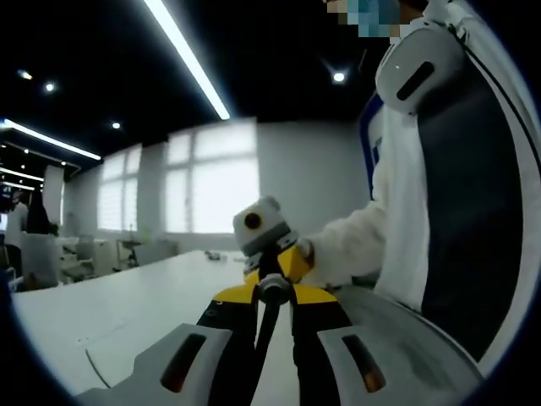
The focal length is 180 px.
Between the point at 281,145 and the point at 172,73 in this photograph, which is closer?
the point at 172,73

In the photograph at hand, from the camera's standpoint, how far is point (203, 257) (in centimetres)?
166.4

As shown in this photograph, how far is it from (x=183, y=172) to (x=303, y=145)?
75.24 inches

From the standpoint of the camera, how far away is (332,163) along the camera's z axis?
2500 millimetres

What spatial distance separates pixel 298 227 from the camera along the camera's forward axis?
96.92 inches

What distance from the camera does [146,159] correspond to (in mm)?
2610

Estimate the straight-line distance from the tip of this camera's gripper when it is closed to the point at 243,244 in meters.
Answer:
0.136

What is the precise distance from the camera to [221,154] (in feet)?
8.438

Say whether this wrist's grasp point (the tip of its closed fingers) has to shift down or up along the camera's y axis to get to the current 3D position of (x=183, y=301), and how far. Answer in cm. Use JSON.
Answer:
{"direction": "down", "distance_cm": 37.5}

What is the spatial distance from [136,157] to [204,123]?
5.089 feet

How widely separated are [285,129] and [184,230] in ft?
7.162

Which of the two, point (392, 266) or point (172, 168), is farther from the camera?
point (172, 168)

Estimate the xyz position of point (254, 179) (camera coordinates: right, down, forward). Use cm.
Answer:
(-25.7, -35.1, 252.9)

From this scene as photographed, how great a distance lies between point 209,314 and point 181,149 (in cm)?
309.6

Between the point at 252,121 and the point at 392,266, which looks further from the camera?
the point at 252,121

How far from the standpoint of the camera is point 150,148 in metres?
2.624

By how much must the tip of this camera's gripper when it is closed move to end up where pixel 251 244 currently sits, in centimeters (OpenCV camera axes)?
(-3.3, -0.4, 12.8)

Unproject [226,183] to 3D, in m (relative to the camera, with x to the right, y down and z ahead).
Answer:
(-0.668, -0.297, 2.539)

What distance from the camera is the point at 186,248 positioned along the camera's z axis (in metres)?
2.495

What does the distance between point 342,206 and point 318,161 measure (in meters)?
0.742

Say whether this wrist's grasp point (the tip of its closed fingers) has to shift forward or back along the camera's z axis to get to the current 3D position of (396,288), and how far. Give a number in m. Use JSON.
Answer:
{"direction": "forward", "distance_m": 0.070}

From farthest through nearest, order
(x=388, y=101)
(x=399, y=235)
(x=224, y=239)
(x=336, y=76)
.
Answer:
(x=224, y=239) > (x=336, y=76) > (x=399, y=235) > (x=388, y=101)

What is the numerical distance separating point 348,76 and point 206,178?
8.392ft

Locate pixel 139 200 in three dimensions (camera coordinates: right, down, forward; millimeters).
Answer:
(-2395, -63, 2559)

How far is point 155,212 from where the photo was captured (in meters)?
2.538

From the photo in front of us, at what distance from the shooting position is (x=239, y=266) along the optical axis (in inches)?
52.79

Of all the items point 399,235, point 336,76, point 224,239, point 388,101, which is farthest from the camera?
point 224,239
